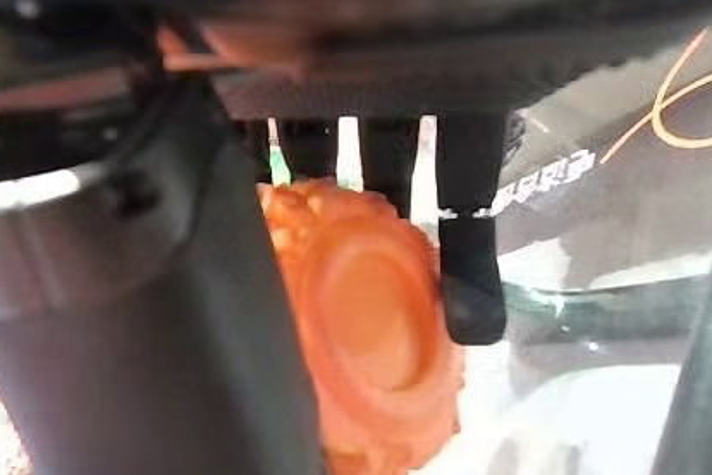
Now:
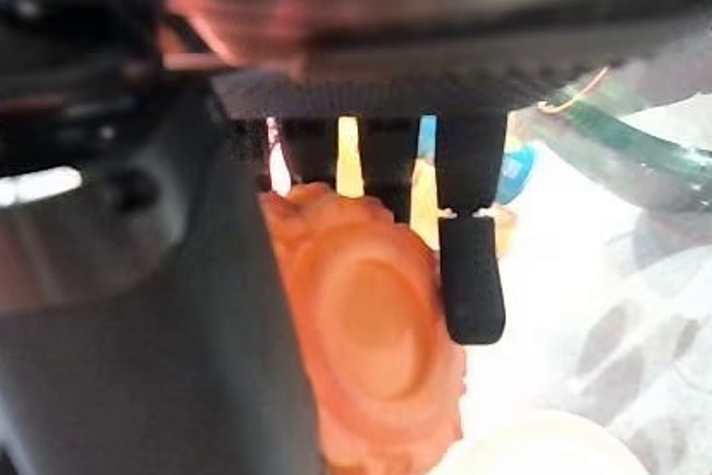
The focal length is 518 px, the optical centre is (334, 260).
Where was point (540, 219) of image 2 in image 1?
hidden
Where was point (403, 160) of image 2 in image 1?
on the gripper
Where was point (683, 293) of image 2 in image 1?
[560, 421]
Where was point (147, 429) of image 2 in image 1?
on the gripper
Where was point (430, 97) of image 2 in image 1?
on the gripper
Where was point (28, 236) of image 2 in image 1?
on the gripper
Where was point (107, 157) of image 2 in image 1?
on the gripper
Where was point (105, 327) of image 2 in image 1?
on the gripper
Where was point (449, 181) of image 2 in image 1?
on the gripper
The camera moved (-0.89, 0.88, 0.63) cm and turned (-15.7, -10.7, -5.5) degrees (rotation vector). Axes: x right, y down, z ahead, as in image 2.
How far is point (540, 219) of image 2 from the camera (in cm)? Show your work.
Same point in image 1: hidden, so can't triangulate
Estimated depth ≈ 43.6 cm
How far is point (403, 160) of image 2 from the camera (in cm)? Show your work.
Same point in image 1: it moves with the camera, so can't triangulate
Estimated depth ≈ 13.5 cm
